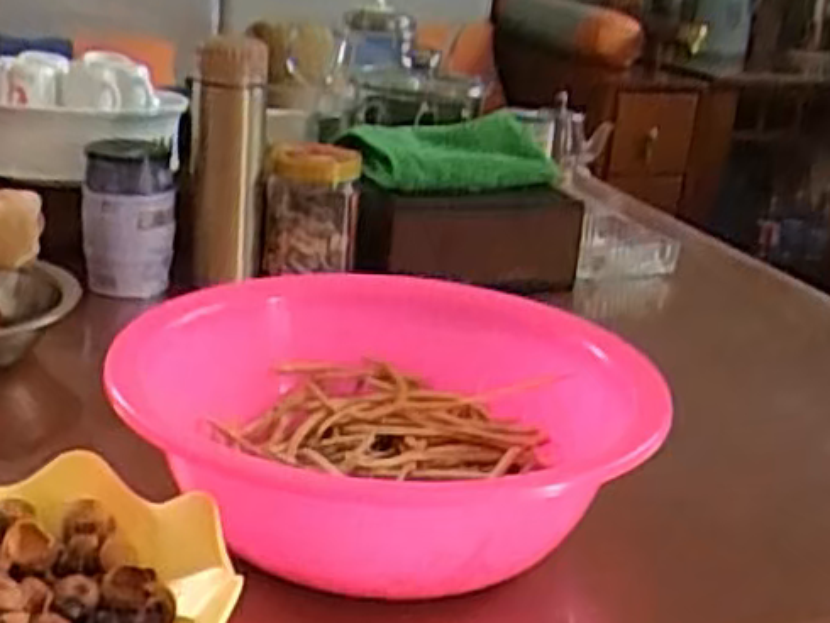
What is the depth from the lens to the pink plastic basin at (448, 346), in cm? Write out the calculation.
Edge pixels: (104, 392), (671, 392)
Real size across the view ≈ 34.3 cm
Size in the image = 671 − 104 = 567 px
Focal length ≈ 1110 px
Distance from the camera = focal length × real size ÷ size in the image = 1110 × 34.3 ÷ 567 = 67.1 cm
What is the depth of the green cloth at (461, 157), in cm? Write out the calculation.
Edge pixels: (362, 175), (551, 158)
Real size across the view ≈ 20.1 cm
Size in the image = √((551 − 362)² + (175 − 158)²) = 190 px
Distance from the camera = focal length × real size ÷ size in the image = 1110 × 20.1 ÷ 190 = 117.4 cm
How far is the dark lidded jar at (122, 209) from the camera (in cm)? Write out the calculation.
Edge pixels: (128, 138), (128, 298)
Real size across the view ≈ 14.9 cm
Size in the image = 298 − 138 = 160 px
Distance from the camera = focal length × real size ÷ size in the image = 1110 × 14.9 ÷ 160 = 103.4 cm
